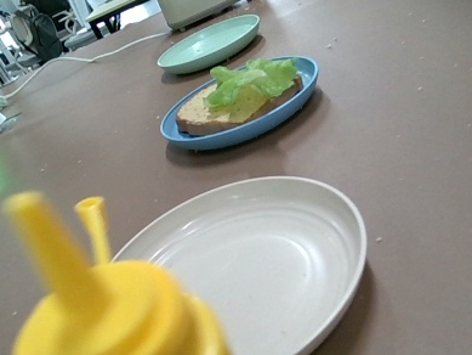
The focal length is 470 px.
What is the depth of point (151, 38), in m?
1.212
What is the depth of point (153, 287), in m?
0.109
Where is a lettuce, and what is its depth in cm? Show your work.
Location: (265, 78)
Opposite edges: (216, 87), (296, 73)
Apparent span = √((296 − 216)² + (87 − 73)²) = 81 px
Actual span ≈ 9.4 cm
Depth = focal length × actual span / apparent span = 470 × 9.4 / 81 = 54.5 cm
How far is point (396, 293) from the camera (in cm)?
26.9
